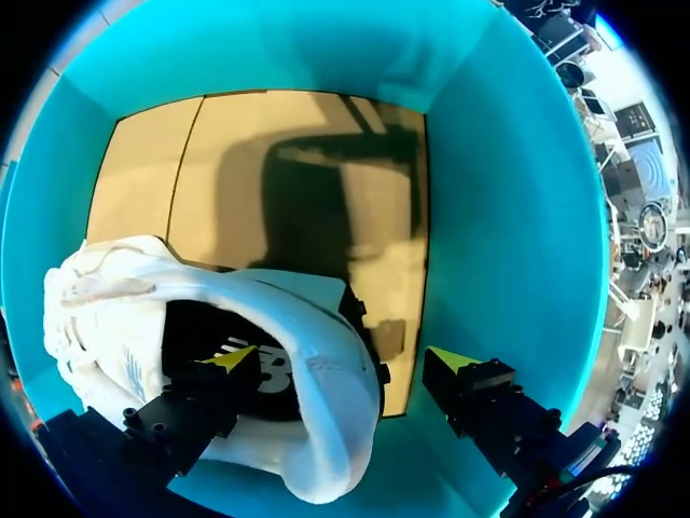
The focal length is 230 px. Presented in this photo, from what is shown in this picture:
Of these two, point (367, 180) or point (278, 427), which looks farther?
point (367, 180)

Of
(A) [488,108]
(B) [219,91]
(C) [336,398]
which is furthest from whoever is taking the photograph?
(B) [219,91]

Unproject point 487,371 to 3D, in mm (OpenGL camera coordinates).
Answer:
(53, -39, -64)

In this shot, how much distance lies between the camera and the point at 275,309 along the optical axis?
7.2 centimetres

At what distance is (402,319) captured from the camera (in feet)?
0.553

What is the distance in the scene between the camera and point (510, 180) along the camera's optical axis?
84 mm

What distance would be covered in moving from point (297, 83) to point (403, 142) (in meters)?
0.108

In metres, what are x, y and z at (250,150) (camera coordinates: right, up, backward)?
(-0.074, 0.090, -0.155)

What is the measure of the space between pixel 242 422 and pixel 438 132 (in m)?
0.240

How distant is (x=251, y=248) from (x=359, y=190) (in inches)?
3.56

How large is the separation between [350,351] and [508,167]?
0.369 ft

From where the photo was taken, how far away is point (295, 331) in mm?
67

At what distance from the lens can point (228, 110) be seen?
0.496ft

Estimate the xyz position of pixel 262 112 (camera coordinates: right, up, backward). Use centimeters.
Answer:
(-6.9, 12.9, -15.5)

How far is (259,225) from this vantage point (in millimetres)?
156

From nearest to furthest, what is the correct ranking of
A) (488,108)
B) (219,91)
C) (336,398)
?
(336,398) → (488,108) → (219,91)

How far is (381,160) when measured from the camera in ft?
0.549

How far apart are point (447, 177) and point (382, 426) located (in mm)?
202

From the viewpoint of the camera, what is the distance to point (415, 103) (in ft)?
0.525

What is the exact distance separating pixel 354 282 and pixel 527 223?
11.9cm

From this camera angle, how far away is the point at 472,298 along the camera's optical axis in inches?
4.48

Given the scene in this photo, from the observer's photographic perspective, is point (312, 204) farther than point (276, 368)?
Yes
